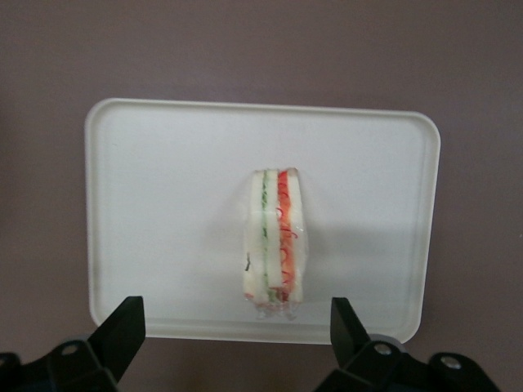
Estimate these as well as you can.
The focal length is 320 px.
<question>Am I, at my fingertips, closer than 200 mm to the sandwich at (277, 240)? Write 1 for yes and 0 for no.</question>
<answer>1</answer>
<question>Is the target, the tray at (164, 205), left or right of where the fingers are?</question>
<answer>Left.</answer>
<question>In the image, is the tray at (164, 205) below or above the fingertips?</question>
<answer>Above.</answer>
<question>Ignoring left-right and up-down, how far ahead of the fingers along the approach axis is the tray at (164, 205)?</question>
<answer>About 0.195 m.</answer>
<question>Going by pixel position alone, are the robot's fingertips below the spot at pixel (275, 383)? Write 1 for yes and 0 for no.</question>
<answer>0.</answer>
